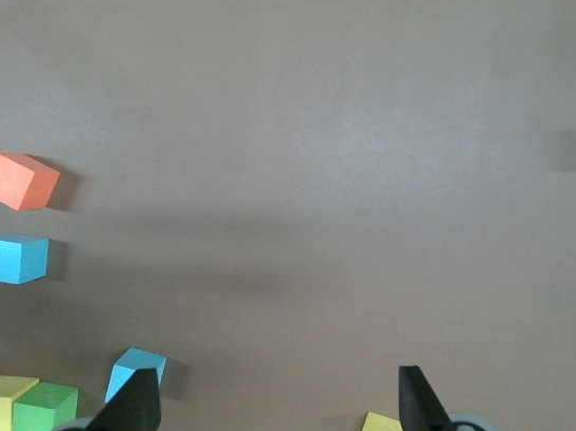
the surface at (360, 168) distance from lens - 597 millimetres
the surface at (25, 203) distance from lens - 582 millimetres
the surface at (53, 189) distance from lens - 627 millimetres
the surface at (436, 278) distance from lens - 603 millimetres
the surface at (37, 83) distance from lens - 616 millimetres
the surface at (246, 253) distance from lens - 618 millimetres
